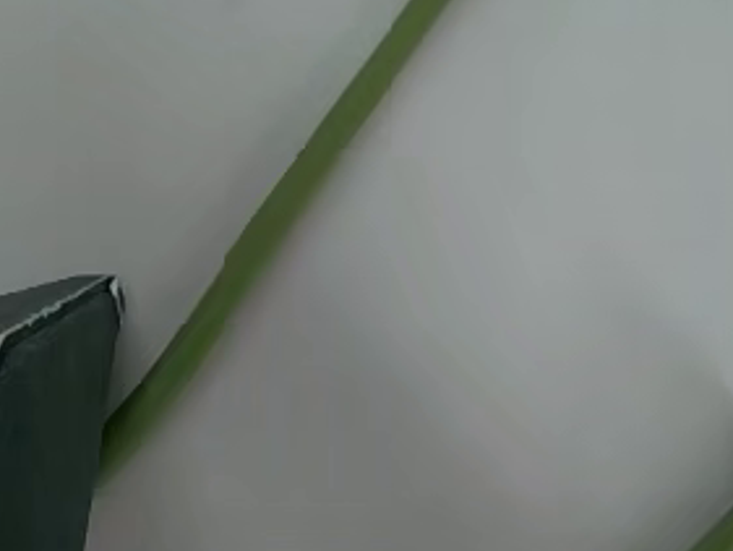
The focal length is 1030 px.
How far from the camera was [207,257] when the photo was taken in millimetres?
108

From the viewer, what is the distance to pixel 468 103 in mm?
123

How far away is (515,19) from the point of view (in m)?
0.13

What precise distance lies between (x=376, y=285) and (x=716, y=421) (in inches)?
1.72

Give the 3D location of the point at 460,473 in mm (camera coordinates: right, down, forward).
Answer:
(10, 21, 109)

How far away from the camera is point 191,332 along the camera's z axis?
0.345ft

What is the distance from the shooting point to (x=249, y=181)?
112 mm

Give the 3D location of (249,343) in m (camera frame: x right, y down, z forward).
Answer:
(-0.012, 0.007, 0.107)

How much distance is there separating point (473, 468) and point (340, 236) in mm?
29

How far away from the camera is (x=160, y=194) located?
0.356ft

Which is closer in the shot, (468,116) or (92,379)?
(92,379)

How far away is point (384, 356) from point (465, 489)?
16mm

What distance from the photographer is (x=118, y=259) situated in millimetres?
105

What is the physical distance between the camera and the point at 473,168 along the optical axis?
0.12 m

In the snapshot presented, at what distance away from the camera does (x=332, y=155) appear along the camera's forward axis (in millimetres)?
116

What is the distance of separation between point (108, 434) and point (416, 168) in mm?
46

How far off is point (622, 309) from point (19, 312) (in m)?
0.07

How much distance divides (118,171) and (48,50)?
15mm

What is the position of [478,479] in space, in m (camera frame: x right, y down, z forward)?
(0.012, 0.022, 0.109)
